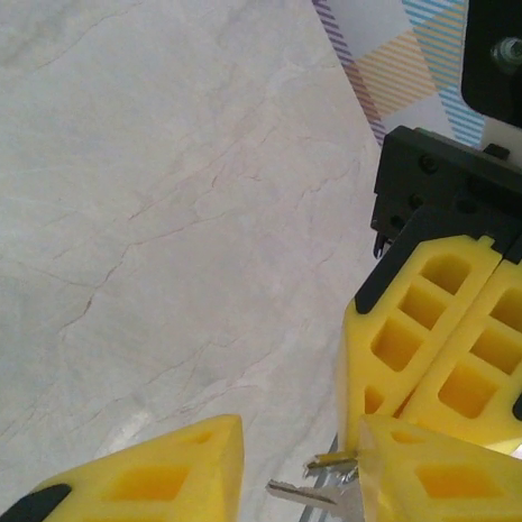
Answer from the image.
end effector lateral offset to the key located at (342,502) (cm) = 1 to the right
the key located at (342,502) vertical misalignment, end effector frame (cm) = 4 down
